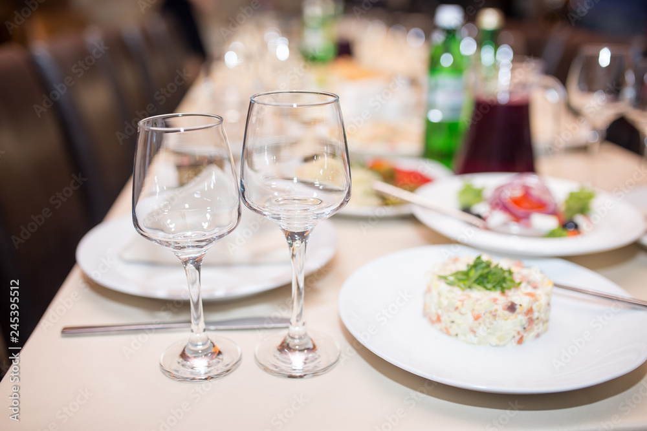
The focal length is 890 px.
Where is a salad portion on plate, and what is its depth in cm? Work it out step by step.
Pixel: (528, 207)
Edges: (457, 197), (589, 214)
Span in the image = sqrt((589 - 457)^2 + (214 - 197)^2) = 133 px
Real span ≈ 13.7 cm
Distance = focal length * real span / span in the image = 890 * 13.7 / 133 = 91.7 cm
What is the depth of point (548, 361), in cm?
70.2
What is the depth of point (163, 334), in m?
0.76
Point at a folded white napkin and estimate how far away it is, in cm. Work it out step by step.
Pixel: (226, 250)
Edges: (119, 255), (286, 242)
Span in the image = sqrt((286 - 119)^2 + (255 - 242)^2) = 168 px
Real span ≈ 15.7 cm
Distance = focal length * real span / span in the image = 890 * 15.7 / 168 = 83.2 cm
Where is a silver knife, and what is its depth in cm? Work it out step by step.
Pixel: (179, 324)
Edges: (61, 330), (288, 322)
Span in the image = sqrt((288 - 61)^2 + (330 - 322)^2) = 227 px
Real span ≈ 19.3 cm
Distance = focal length * real span / span in the image = 890 * 19.3 / 227 = 75.7 cm
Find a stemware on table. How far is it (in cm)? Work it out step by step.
Pixel: (295, 203)
Edges: (295, 91), (299, 376)
Span in the image = sqrt((299 - 295)^2 + (376 - 91)^2) = 285 px
Real span ≈ 21.7 cm
Distance = focal length * real span / span in the image = 890 * 21.7 / 285 = 67.8 cm
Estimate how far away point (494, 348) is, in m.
0.72
